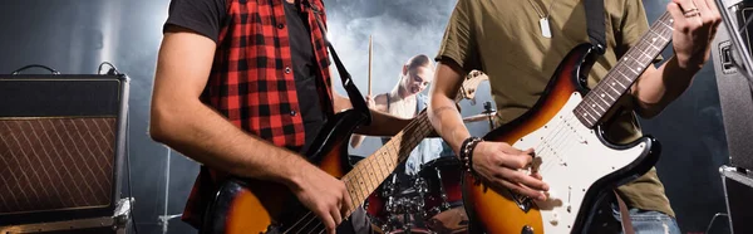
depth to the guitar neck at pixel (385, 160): 1.3 m
